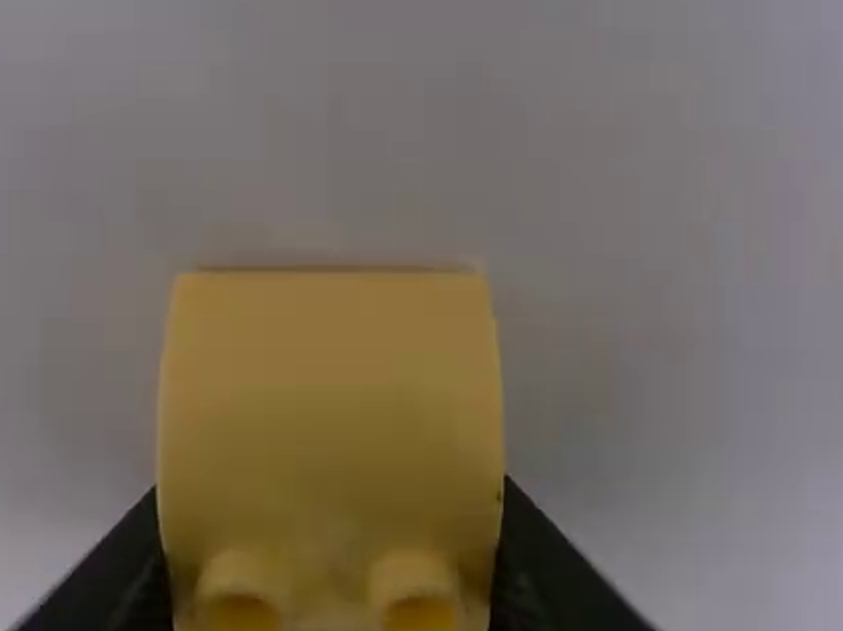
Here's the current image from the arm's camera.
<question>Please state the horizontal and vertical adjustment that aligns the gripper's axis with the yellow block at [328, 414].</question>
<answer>0.1 centimetres left; 2.6 centimetres up</answer>
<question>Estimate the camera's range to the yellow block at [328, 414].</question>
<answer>About 7.3 centimetres</answer>
